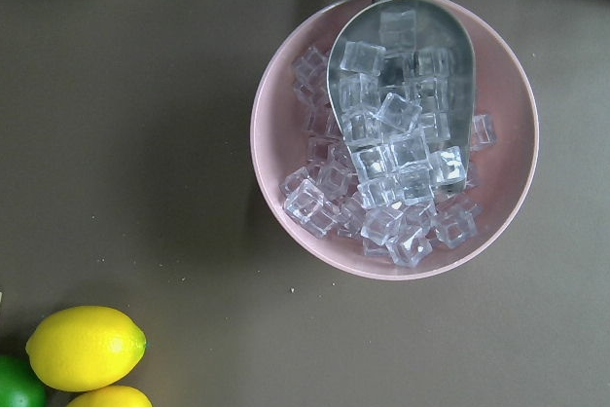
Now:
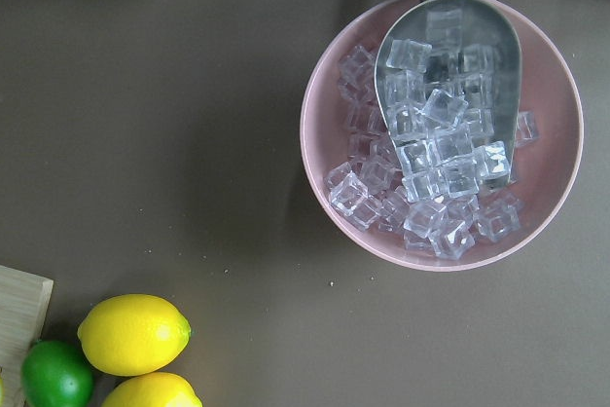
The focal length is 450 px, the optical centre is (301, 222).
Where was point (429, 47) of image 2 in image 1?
[383, 49]
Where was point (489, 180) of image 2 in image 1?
[446, 185]
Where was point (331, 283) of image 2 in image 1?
[292, 290]
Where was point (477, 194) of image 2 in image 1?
[434, 200]
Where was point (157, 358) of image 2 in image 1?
[110, 373]
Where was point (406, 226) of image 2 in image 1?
[363, 233]
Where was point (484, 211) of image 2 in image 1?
[442, 217]
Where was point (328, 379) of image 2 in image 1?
[290, 387]
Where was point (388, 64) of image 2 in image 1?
[342, 67]
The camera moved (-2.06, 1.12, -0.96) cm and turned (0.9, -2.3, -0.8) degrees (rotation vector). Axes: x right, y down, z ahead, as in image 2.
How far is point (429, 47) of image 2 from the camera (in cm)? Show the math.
Same point in image 1: (383, 49)
Lens distortion: small
With the camera's turn undone = (383, 49) rotated by (-0.9, 2.3, 0.8) degrees = (404, 57)
Disparity in x = 404 - 429 = -25 px
Pixels from centre = 404 - 301 = 103 px
Depth = (focal length · move right - pixels from centre · move ahead) / disparity = (450 · (-2.06) - 103 · (-0.96)) / (-25) = (-927 - (-98.88)) / (-25) = -828.12 / (-25) = 33.1 cm
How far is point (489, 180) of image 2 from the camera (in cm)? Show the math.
Same point in image 1: (446, 185)
Lens distortion: small
With the camera's turn undone = (446, 185) rotated by (-0.9, 2.3, 0.8) degrees = (466, 194)
Disparity in x = 466 - 489 = -23 px
Pixels from centre = 466 - 301 = 165 px
Depth = (focal length · move right - pixels from centre · move ahead) / disparity = (450 · (-2.06) - 165 · (-0.96)) / (-23) = (-927 - (-158.4)) / (-23) = -768.6 / (-23) = 33.4 cm
